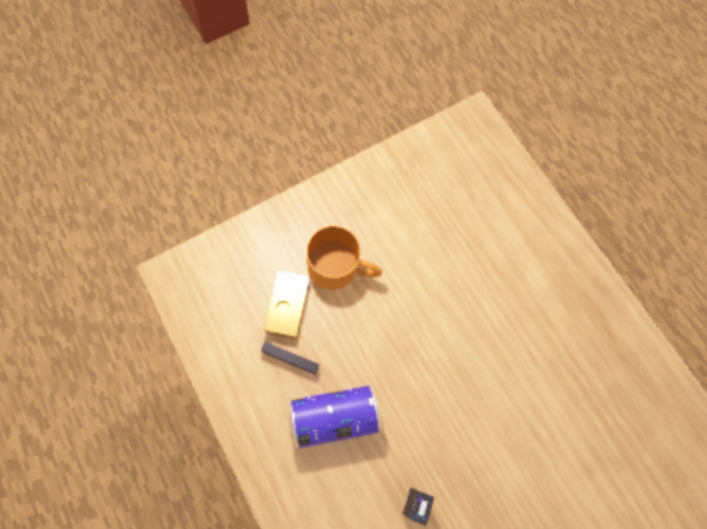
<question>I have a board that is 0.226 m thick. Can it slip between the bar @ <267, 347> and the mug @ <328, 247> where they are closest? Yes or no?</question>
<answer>No</answer>
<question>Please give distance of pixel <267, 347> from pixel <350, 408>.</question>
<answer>~0.155 m</answer>
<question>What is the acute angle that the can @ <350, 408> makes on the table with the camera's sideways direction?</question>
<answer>~11°</answer>
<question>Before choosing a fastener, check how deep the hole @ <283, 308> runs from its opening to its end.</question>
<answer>~0.010 m</answer>
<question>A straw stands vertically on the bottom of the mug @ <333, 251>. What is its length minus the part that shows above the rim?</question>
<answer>~0.074 m</answer>
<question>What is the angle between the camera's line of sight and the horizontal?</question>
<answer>~74°</answer>
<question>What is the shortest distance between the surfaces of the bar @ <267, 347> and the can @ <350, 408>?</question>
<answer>~0.032 m</answer>
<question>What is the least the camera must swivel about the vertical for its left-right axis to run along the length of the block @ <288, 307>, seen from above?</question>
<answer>~79°</answer>
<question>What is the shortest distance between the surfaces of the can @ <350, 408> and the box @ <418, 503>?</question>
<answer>~0.084 m</answer>
